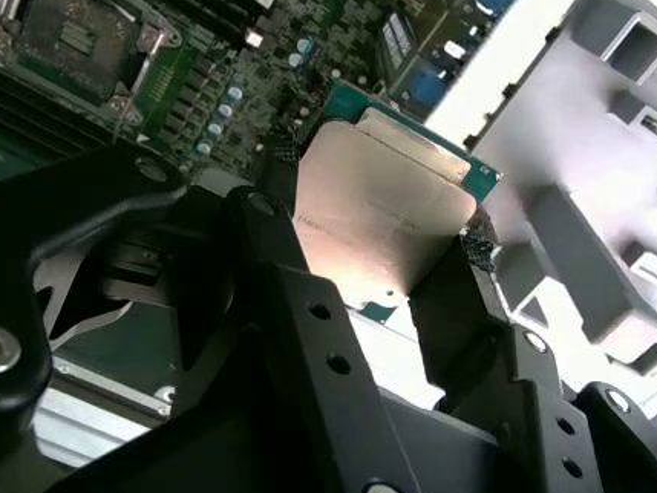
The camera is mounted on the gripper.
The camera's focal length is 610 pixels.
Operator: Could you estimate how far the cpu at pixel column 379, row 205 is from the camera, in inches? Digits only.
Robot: 5.7
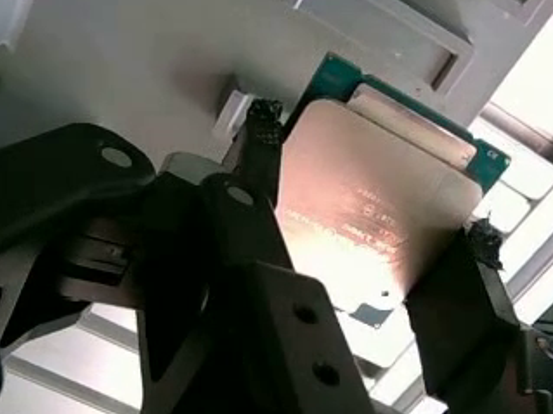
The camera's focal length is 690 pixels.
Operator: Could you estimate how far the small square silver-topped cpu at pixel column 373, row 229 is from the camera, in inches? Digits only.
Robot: 5.8
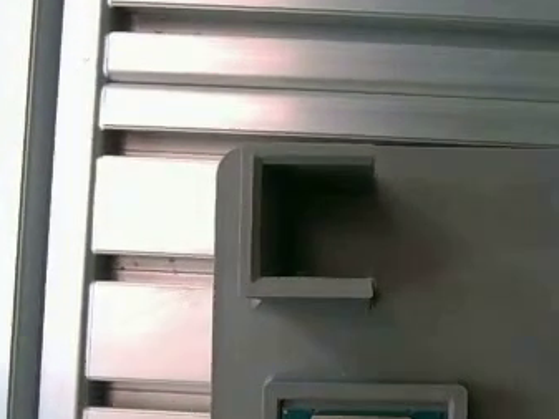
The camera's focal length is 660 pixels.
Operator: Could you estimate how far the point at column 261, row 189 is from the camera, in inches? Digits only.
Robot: 6.6
